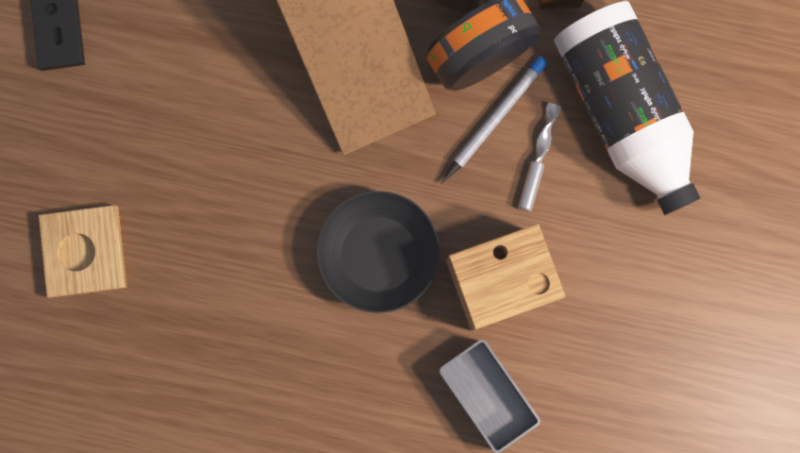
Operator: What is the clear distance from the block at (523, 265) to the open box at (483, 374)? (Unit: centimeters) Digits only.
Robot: 0.9
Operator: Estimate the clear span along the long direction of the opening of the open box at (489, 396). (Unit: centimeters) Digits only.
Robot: 7.3
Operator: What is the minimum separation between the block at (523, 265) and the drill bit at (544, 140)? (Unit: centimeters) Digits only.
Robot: 1.5
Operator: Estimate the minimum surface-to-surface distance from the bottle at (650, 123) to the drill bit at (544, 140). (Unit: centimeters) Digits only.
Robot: 2.0
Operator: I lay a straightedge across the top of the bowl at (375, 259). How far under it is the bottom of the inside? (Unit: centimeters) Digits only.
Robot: 2.2
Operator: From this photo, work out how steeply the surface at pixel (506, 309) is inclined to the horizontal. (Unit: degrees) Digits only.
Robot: 0
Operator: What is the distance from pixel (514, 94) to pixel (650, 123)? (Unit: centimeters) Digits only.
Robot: 11.4
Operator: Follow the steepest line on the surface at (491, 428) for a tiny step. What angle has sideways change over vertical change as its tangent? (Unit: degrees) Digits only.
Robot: 90
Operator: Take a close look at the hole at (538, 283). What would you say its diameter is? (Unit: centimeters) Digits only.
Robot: 1.6
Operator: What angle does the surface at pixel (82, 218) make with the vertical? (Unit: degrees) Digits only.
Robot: 90
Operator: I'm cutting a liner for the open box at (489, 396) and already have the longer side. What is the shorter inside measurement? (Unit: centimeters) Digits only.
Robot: 3.9
